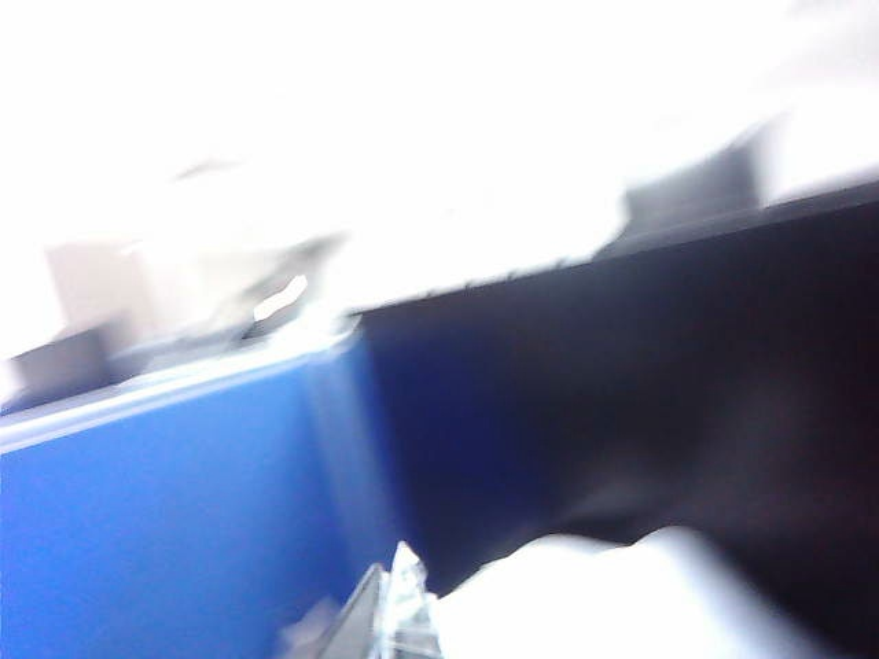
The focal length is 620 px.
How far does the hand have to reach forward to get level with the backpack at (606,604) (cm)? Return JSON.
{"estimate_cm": 19.0}
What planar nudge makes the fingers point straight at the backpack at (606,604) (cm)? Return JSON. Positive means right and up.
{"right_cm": 10.7, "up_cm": -28.0}
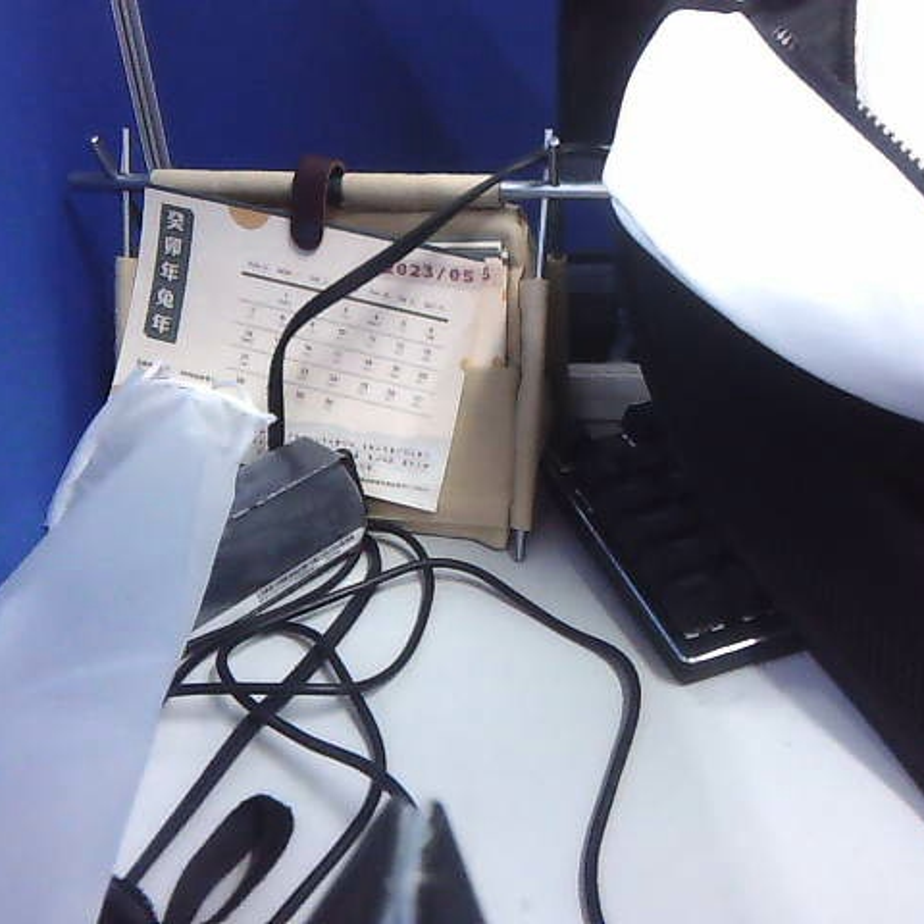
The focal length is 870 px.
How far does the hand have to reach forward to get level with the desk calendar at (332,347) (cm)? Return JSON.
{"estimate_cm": 30.9}
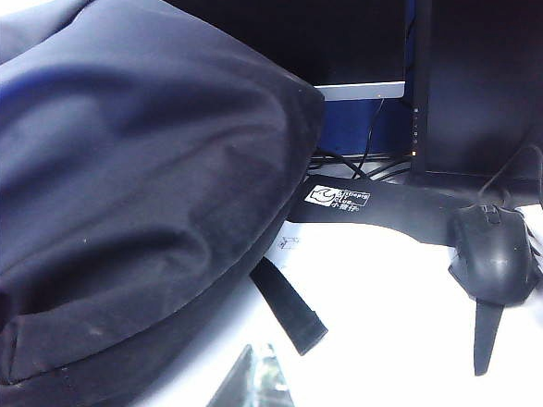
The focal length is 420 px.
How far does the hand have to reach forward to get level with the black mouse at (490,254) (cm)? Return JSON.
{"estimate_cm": 21.3}
